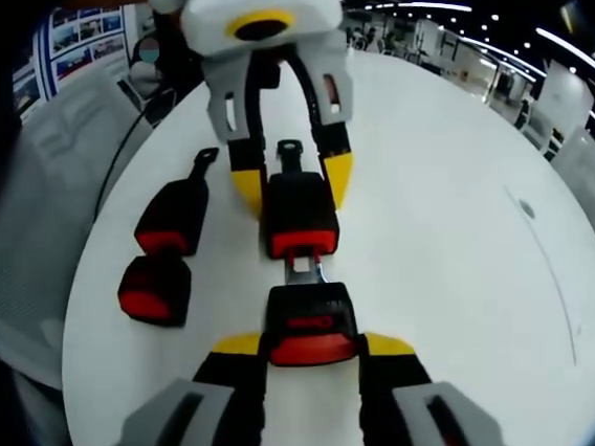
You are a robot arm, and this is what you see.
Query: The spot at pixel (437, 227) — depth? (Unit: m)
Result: roughly 0.183 m
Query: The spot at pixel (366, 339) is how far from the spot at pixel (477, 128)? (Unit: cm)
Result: roughly 59.7 cm
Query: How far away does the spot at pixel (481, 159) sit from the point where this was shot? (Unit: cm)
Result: roughly 28.0 cm
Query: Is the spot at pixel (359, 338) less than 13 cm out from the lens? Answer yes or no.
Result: yes
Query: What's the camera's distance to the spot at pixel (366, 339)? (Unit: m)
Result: roughly 0.092 m
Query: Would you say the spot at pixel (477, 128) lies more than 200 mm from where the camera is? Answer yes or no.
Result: yes
